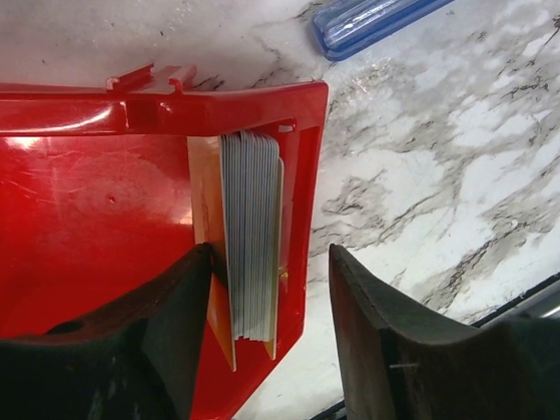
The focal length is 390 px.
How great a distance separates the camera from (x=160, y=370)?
3.32 inches

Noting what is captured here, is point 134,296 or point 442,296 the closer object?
point 134,296

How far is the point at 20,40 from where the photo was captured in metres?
0.15

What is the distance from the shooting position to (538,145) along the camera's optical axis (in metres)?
0.20

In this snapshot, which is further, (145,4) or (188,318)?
(145,4)

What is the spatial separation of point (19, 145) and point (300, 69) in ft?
0.41

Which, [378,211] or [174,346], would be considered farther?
[378,211]

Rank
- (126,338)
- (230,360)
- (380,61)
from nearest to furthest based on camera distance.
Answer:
(126,338), (230,360), (380,61)

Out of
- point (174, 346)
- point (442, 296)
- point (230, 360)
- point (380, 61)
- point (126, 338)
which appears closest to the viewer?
point (126, 338)

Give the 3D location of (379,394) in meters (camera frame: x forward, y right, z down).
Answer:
(0.068, 0.017, 0.032)

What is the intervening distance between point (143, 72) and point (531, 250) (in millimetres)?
228

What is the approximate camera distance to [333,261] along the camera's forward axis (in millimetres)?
134

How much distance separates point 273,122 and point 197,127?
0.03m

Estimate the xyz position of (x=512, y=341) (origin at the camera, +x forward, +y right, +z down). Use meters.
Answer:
(0.033, 0.020, 0.011)

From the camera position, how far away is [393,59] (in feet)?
0.56

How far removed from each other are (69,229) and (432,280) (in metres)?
0.20

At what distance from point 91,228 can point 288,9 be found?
0.437 ft

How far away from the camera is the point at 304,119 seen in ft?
0.45

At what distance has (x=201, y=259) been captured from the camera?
129 millimetres

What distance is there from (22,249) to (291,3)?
0.17m

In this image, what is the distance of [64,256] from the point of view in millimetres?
193

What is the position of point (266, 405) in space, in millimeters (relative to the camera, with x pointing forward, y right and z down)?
(257, -8, 128)

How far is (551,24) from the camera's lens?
0.17 meters
